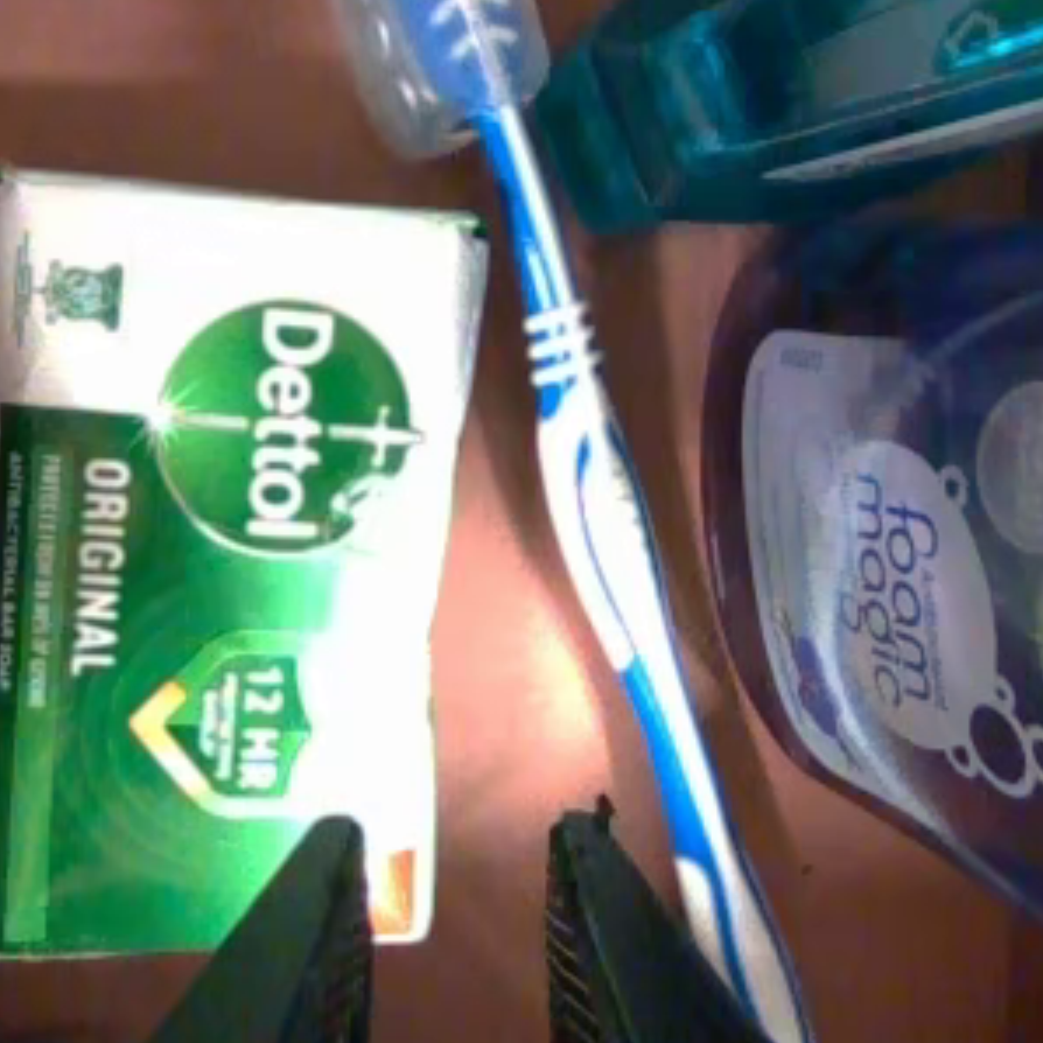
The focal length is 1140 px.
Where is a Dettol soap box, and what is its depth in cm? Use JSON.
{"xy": [222, 330], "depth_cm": 12.1}
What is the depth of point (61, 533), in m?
0.120
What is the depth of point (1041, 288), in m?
0.100
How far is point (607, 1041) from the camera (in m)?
0.063
